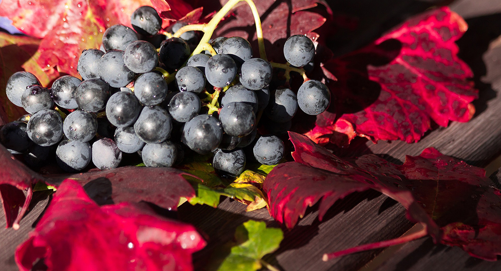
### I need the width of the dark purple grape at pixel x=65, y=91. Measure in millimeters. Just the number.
14

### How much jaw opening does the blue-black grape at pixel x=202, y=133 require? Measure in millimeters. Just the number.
15

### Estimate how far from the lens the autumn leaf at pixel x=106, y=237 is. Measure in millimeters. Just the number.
129

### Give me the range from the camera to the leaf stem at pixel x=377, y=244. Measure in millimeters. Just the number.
134

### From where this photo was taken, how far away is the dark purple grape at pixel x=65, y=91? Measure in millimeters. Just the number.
164

